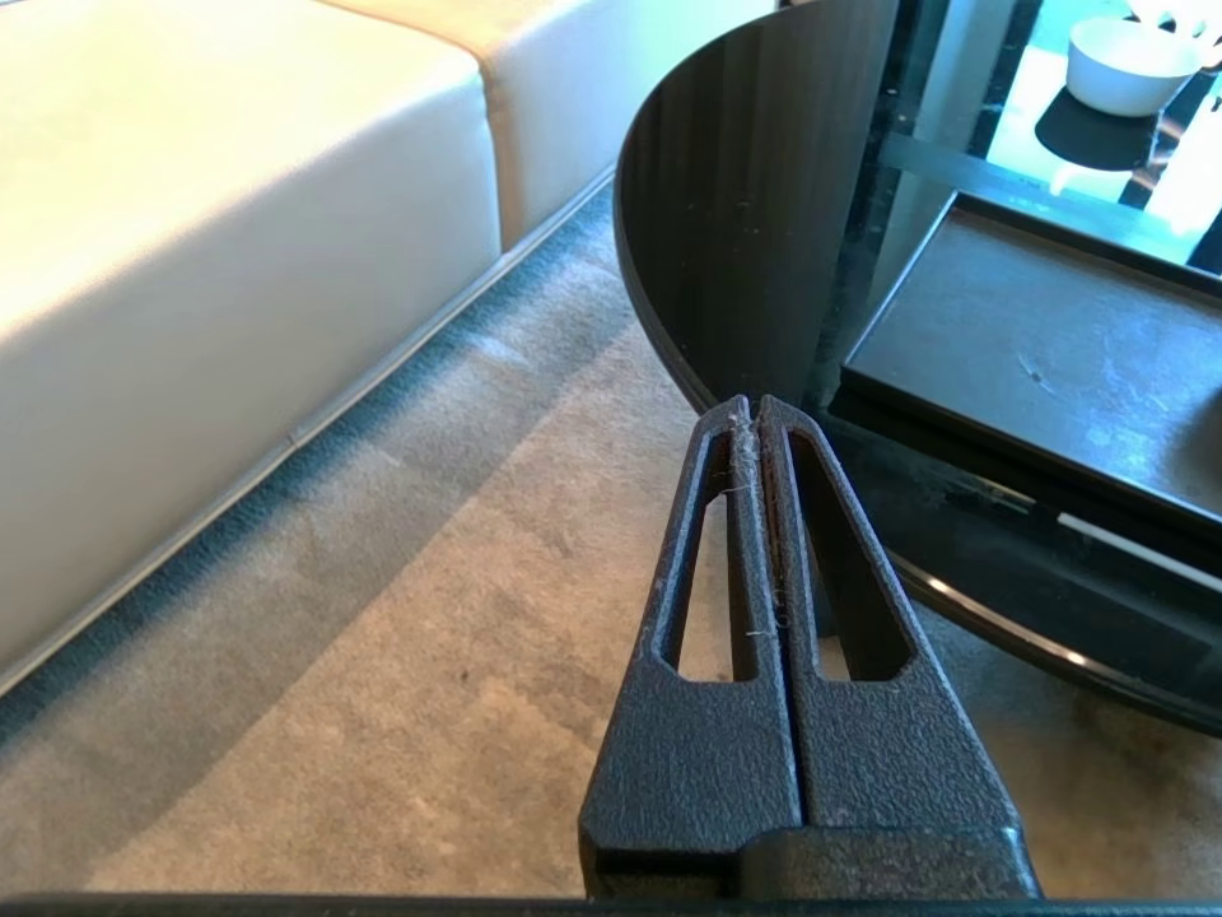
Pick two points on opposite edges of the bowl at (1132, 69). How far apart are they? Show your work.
Physical span ≈ 10.8 cm
Edge pixels: (1068, 58), (1187, 79)
Span in pixels = √((1187 − 1068)² + (79 − 58)²) = 121 px
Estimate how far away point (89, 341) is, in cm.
62.6
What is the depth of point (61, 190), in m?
0.659
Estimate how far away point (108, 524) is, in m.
0.717
